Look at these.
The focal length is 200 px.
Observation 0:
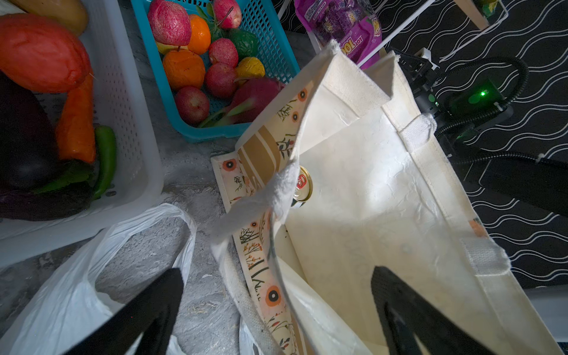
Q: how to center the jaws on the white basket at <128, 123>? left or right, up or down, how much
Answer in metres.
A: 0.175 m to the left, 0.025 m up
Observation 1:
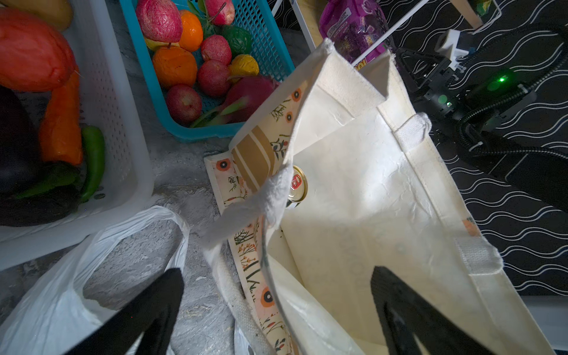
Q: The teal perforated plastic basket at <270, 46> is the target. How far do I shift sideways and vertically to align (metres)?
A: 0.012 m to the left, 0.111 m up
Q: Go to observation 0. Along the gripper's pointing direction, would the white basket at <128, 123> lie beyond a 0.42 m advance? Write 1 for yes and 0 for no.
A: 0
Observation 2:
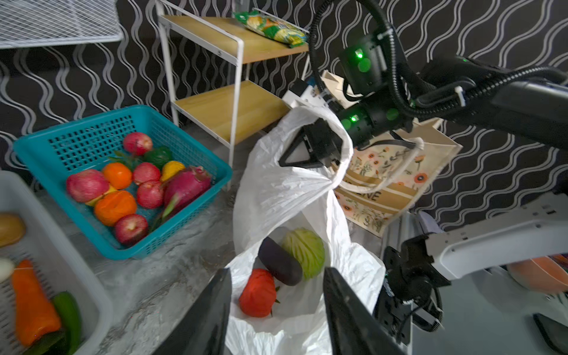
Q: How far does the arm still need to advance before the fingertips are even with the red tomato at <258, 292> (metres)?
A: 0.151 m
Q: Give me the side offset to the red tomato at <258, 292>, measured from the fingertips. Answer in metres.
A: 0.033 m to the left
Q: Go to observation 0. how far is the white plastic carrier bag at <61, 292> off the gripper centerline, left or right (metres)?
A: 0.170 m to the left
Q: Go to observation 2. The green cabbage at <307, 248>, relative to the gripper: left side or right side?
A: Right
